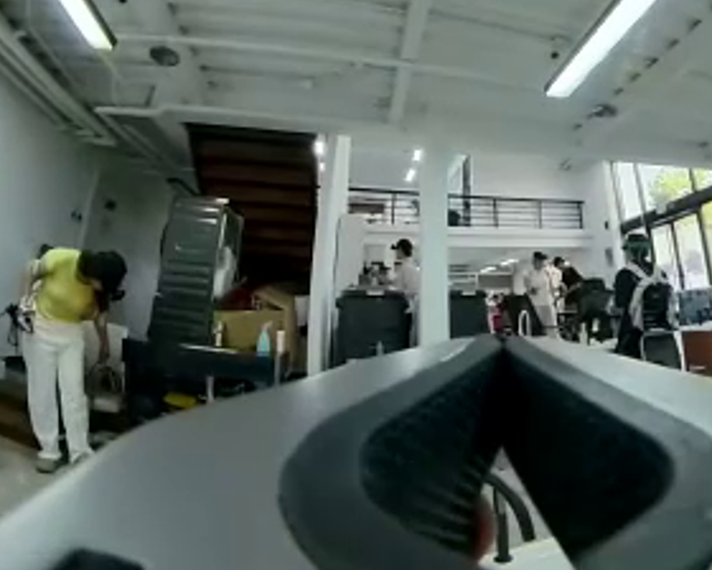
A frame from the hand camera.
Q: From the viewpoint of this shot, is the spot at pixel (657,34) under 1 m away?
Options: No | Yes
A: No
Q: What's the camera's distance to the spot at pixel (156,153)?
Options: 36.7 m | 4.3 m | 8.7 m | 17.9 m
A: 4.3 m
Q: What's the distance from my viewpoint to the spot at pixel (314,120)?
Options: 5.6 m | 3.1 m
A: 3.1 m
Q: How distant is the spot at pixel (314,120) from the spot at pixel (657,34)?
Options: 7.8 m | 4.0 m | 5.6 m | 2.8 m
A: 2.8 m
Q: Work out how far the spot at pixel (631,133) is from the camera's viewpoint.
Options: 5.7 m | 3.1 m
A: 3.1 m
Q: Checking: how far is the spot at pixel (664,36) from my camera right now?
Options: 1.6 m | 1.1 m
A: 1.6 m
